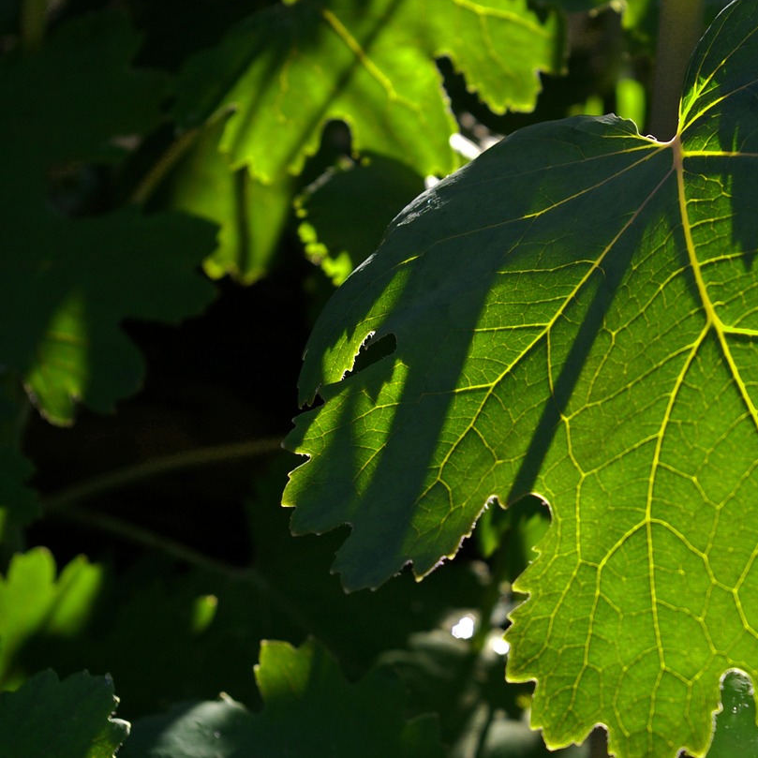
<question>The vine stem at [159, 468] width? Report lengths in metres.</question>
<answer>Just about 0.004 metres.</answer>
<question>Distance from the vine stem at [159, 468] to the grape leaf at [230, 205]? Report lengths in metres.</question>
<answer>I'd say 0.064 metres.</answer>
